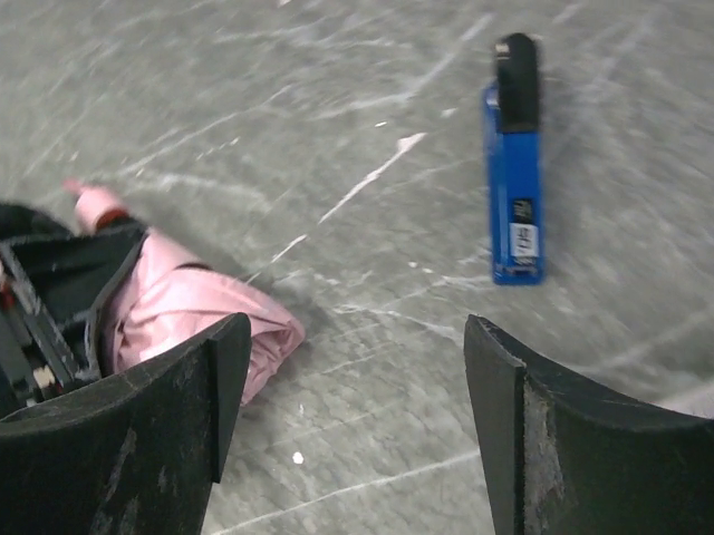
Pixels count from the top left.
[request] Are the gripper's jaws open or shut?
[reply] The gripper's jaws are open.
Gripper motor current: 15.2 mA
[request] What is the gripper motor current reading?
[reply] 15.2 mA
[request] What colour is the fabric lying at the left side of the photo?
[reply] The fabric is pink.
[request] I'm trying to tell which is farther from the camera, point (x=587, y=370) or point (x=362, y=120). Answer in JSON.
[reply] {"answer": "point (x=362, y=120)"}
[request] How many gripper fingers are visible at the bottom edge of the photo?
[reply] Two
